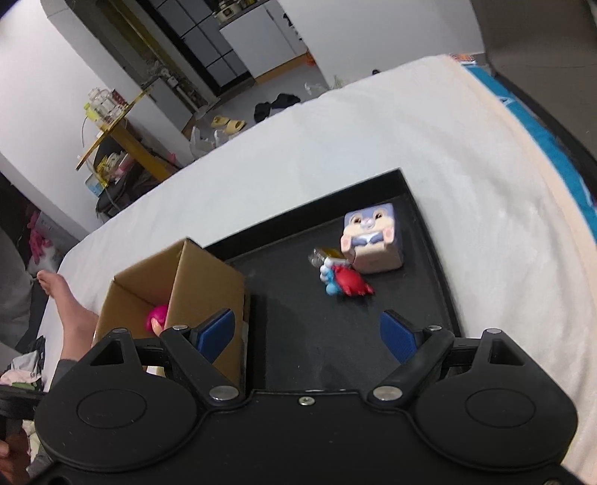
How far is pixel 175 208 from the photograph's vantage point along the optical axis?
0.553 metres

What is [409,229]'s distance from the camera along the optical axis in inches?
9.60

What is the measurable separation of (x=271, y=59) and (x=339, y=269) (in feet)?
8.741

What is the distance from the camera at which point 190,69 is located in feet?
8.432

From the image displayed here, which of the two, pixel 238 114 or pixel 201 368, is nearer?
pixel 201 368

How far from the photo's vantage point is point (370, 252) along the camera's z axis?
0.212 m

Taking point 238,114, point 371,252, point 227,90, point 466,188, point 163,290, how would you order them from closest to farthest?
1. point 371,252
2. point 466,188
3. point 163,290
4. point 238,114
5. point 227,90

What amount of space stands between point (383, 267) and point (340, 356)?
81 millimetres

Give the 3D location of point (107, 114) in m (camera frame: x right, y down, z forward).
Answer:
(-0.968, -0.637, 0.974)

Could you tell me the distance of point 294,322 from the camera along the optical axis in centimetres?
25.1

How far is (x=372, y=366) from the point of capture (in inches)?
7.68

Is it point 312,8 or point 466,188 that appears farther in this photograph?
point 312,8

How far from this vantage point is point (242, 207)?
0.413 meters

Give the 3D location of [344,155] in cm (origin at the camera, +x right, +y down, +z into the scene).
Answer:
(5.0, -12.4, 36.1)

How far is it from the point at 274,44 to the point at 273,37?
0.243ft

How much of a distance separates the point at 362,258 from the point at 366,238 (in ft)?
0.053

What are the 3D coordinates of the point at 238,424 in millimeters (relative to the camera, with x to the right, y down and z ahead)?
(-14, 36, 47)

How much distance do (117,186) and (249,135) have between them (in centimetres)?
126.4

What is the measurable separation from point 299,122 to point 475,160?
1.093 feet

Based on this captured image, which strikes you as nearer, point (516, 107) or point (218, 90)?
point (516, 107)

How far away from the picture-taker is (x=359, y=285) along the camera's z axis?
0.721 ft

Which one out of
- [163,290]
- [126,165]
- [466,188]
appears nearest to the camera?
[466,188]

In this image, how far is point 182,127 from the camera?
256.4 cm
